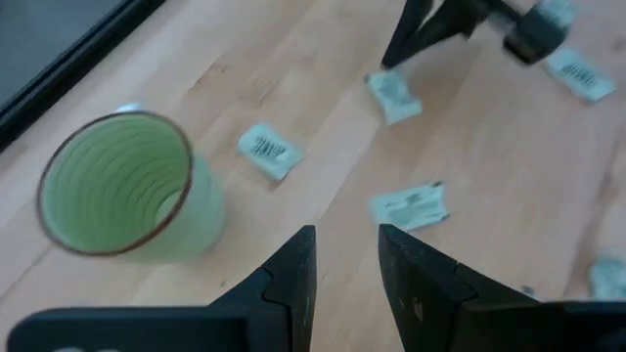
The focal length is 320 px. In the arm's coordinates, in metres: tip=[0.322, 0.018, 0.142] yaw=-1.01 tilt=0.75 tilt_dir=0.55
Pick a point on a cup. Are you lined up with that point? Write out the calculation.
Cup: pixel (131, 194)
Going straight down, the gripper lands at: (327, 279)
Error right in the picture ≈ -0.147 m
Error up in the picture ≈ 0.057 m
Picture right, in the arm's axes = (cos(yaw), sin(yaw)) = (cos(-1.01), sin(-1.01)) = (0.532, -0.847)
Picture up, in the arm's axes = (-sin(yaw), cos(yaw)) = (0.847, 0.532)
Move = error right × picture right + error up × picture up = -0.147 × (0.532, -0.847) + 0.057 × (0.847, 0.532) = (-0.030, 0.155) m
Goal = tip + move = (0.322, 0.018) + (-0.030, 0.155) = (0.292, 0.173) m
Distance to move = √((-0.030)² + 0.155²) = 0.158 m
Lined up (within 0.02 m)? 0.158 ≥ 0.02, so no
